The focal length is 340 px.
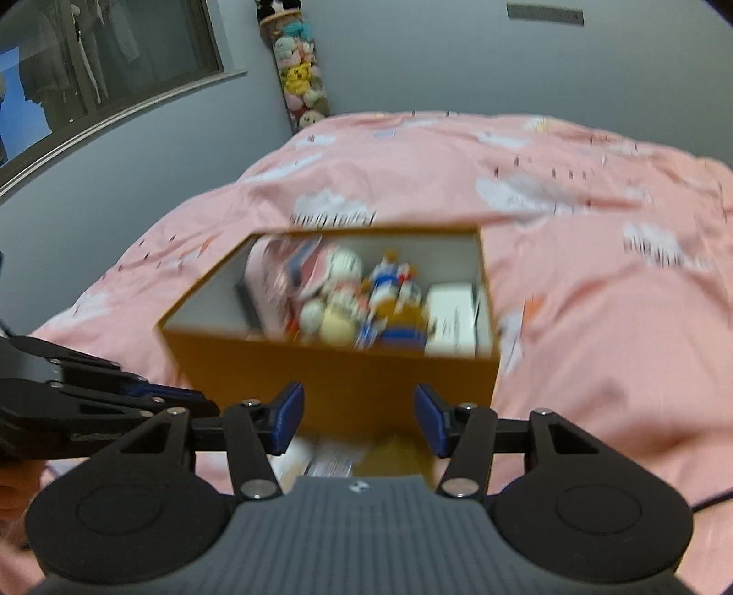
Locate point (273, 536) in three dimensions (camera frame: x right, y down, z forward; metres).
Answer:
(-0.014, 0.036, 0.043)

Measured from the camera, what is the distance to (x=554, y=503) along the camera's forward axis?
48 millimetres

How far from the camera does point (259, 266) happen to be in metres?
0.354

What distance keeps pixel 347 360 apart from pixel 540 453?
0.546 feet

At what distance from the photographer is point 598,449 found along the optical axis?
6.2cm

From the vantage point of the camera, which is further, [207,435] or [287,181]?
[287,181]

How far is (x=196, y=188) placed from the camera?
4.406 ft

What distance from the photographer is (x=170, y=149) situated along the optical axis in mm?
1188

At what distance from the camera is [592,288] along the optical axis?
308 millimetres

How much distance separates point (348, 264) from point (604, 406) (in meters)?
0.287

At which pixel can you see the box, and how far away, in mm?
(338, 374), 233 mm

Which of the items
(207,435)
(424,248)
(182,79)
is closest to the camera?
(207,435)

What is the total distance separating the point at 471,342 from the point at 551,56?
1.462 meters

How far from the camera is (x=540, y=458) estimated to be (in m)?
0.061

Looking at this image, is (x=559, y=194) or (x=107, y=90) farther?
(x=107, y=90)

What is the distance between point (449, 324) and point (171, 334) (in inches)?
10.51

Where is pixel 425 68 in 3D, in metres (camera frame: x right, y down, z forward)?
(0.307, -1.134, 1.317)

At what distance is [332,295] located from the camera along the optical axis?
1.146 ft
